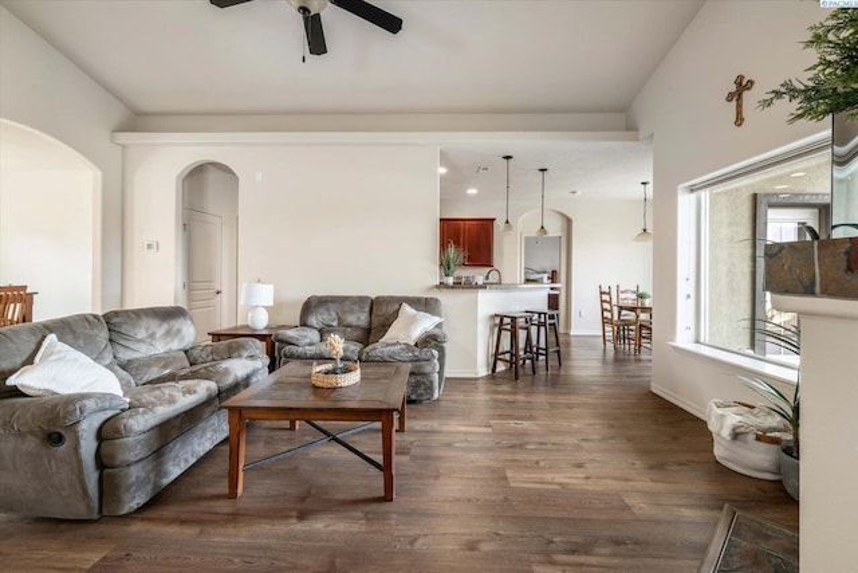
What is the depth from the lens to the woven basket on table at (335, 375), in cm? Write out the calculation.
Edges: (310, 376), (361, 374)
Real size parallel to the image plane ≈ 30.7 cm
Size in the image = √((361 − 310)² + (376 − 374)²) = 51 px
Focal length ≈ 390 px
Depth = focal length × real size ÷ size in the image = 390 × 30.7 ÷ 51 = 234.8 cm
